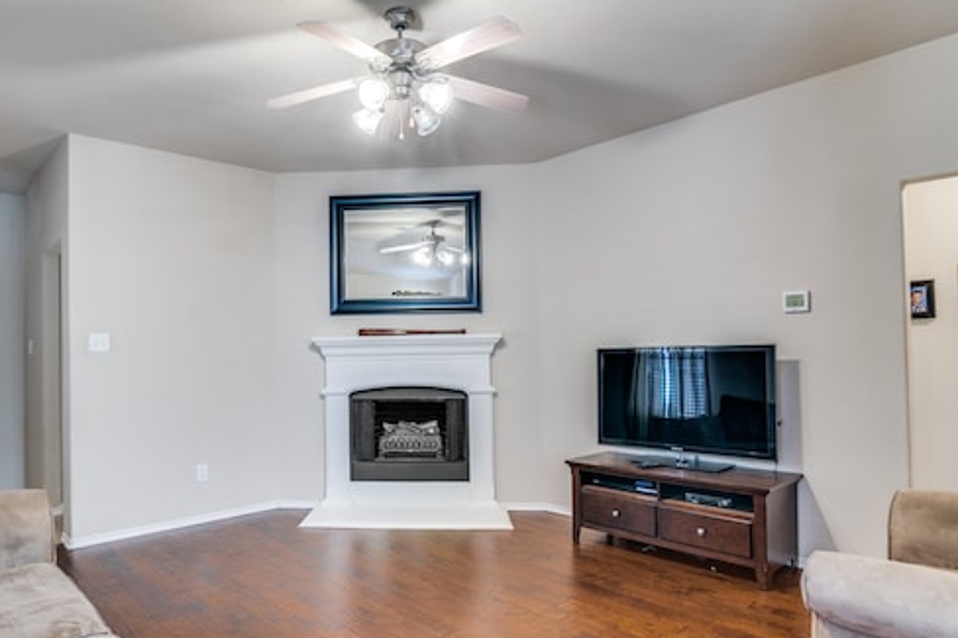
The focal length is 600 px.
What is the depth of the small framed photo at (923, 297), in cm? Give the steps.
Edges: (921, 279), (922, 319)
Real span ≈ 25.0 cm
Span in pixels = √((922 - 921)² + (319 - 279)²) = 40 px
Distance = focal length · real span / span in pixels = 600 · 25.0 / 40 = 375.0 cm
